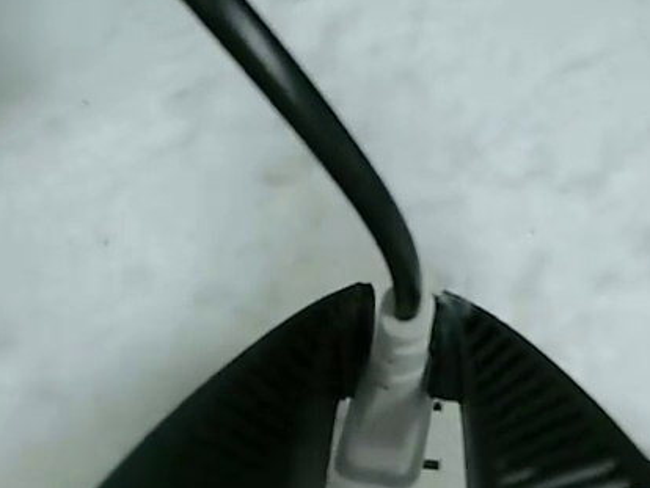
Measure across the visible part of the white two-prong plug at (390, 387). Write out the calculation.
Actual size ≈ 1.2 cm
Edge pixels: (362, 381), (431, 397)
Apparent size = √((431 − 362)² + (397 − 381)²) = 71 px
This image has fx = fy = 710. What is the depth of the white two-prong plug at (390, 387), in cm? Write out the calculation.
Depth = focal length × actual size ÷ apparent size = 710 × 1.2 ÷ 71 = 12.0 cm
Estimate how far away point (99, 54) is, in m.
0.24
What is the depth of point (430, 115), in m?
0.23
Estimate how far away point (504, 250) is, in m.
0.20
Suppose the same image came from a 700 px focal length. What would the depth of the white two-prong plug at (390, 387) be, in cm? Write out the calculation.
Depth = focal length × actual size ÷ apparent size = 700 × 1.2 ÷ 71 = 11.8 cm
